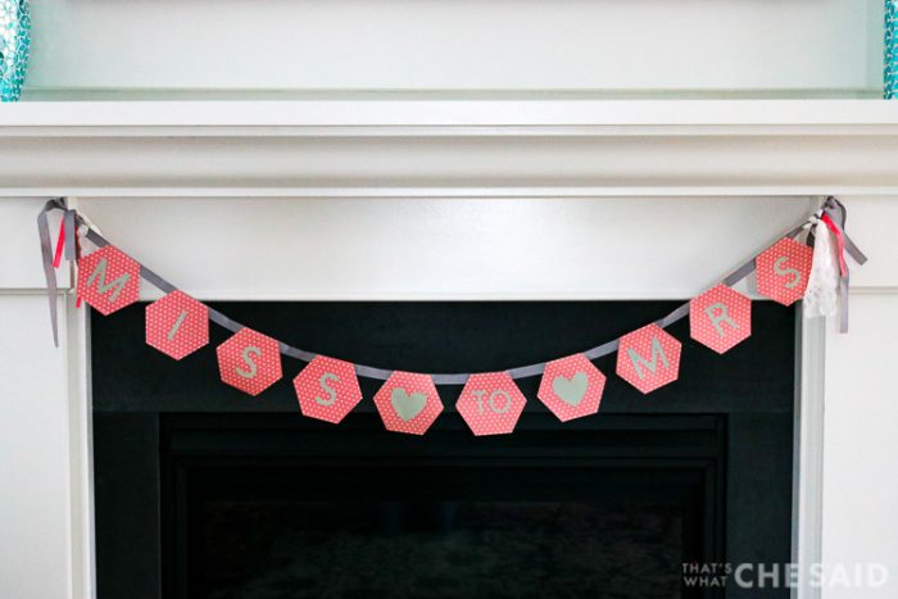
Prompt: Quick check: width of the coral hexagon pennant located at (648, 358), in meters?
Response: ~0.11m

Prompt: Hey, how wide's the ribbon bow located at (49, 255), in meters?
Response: ~0.06m

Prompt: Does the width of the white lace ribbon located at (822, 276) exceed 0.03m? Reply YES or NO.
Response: YES

